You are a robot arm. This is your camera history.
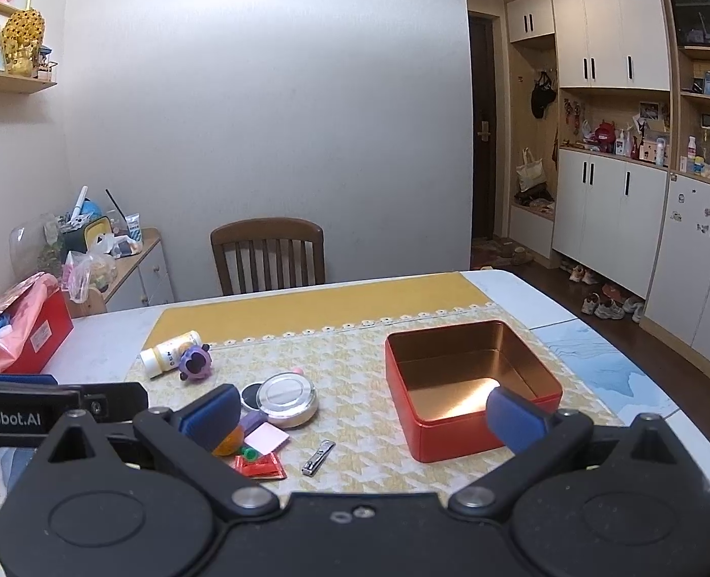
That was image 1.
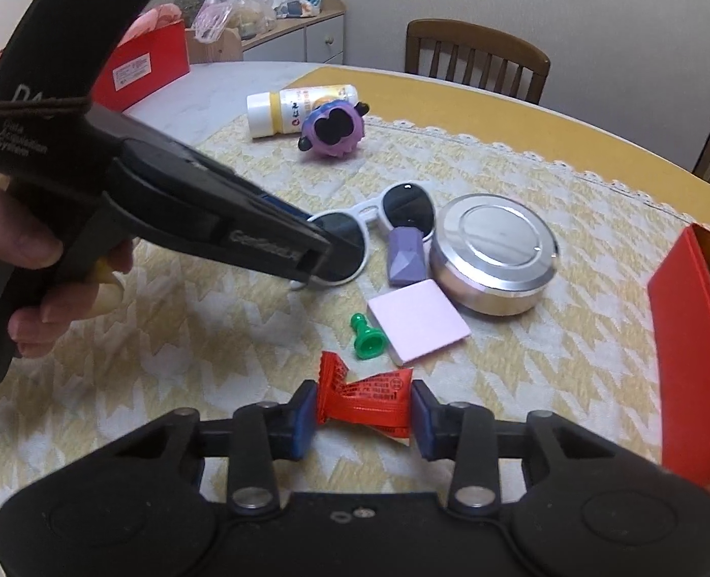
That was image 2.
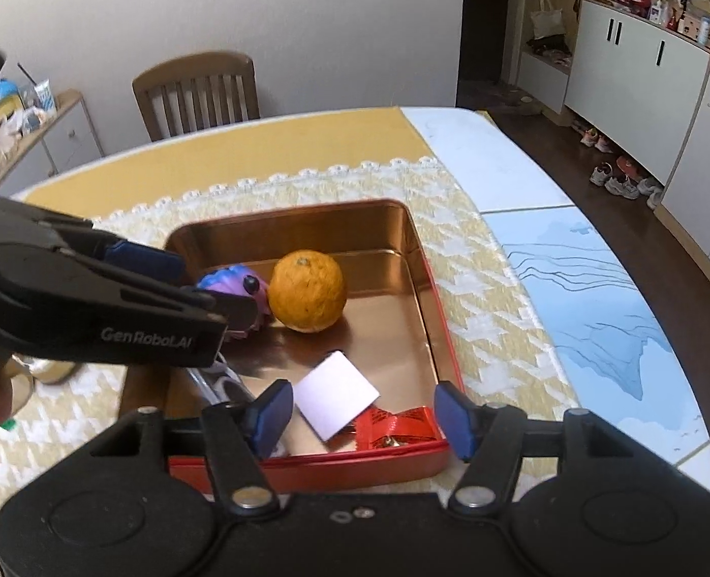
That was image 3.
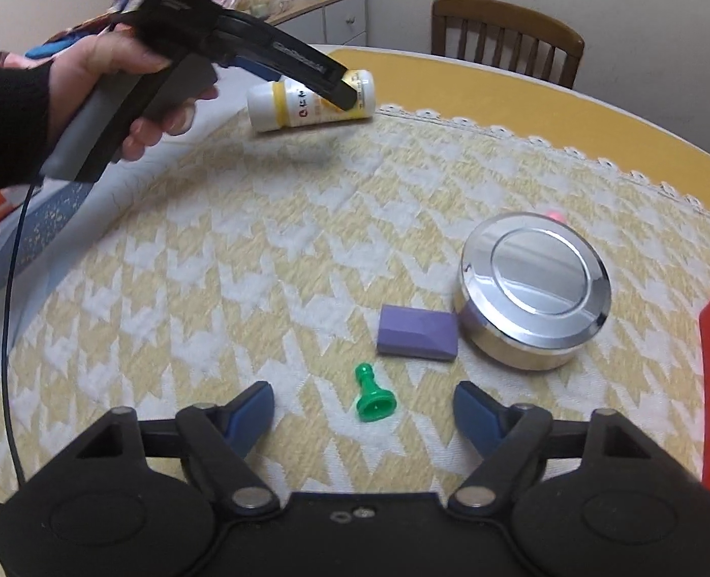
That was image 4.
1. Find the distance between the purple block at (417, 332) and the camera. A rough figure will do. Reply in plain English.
The purple block at (417, 332) sits 17cm from the camera.
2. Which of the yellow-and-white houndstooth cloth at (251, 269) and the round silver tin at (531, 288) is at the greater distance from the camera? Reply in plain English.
As for the yellow-and-white houndstooth cloth at (251, 269) and the round silver tin at (531, 288), the farther away is the yellow-and-white houndstooth cloth.
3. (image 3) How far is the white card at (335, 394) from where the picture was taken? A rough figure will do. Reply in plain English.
In camera coordinates, the white card at (335, 394) has a depth of 21cm.
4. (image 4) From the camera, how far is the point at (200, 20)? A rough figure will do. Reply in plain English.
The point at (200, 20) sits 16cm from the camera.
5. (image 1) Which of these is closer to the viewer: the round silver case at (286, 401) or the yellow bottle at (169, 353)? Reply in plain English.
From the camera's viewpoint, the closer of the round silver case at (286, 401) and the yellow bottle at (169, 353) is the round silver case.
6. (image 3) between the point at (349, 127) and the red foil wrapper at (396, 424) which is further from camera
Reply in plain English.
Of the point at (349, 127) and the red foil wrapper at (396, 424), the one sitting further away is the point at (349, 127).
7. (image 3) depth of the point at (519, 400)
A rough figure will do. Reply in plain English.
Along the camera's viewing axis, the point at (519, 400) is 23cm out.
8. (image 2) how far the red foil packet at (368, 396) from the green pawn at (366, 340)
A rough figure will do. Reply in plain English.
Going straight from the red foil packet at (368, 396) to the green pawn at (366, 340) covers 5cm.
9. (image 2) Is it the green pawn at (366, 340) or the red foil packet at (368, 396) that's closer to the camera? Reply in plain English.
From the camera's viewpoint, the closer of the green pawn at (366, 340) and the red foil packet at (368, 396) is the red foil packet.
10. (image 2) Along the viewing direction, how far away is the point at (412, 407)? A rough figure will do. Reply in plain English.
The point at (412, 407) has a depth from the camera of 13cm.
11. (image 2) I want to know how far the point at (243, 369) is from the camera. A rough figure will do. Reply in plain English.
The camera depth at the point at (243, 369) is 18cm.
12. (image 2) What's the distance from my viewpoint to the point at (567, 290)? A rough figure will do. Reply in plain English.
Seen from the camera, the point at (567, 290) lies at a depth of 23cm.
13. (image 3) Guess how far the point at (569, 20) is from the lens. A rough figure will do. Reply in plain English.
The distance between the lens and the point at (569, 20) is 192cm.
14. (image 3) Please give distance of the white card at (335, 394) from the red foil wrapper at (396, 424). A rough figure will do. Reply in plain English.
The Euclidean distance from the white card at (335, 394) to the red foil wrapper at (396, 424) measures 4cm.
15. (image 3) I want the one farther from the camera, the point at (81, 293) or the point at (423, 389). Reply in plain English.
Ranking the point at (81, 293) and the point at (423, 389) by depth, the farther comes out as the point at (423, 389).
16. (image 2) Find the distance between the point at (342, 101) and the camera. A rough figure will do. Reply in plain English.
Along the camera's viewing axis, the point at (342, 101) is 29cm out.
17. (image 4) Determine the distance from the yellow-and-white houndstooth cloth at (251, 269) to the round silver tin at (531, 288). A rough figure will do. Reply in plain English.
The segment joining the yellow-and-white houndstooth cloth at (251, 269) and the round silver tin at (531, 288) has a length of 15cm.
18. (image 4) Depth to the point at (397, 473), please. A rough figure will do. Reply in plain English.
The camera's distance to the point at (397, 473) comes out to 14cm.
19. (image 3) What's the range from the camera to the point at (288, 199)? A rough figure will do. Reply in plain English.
Relative to the camera, the point at (288, 199) sits at a depth of 39cm.
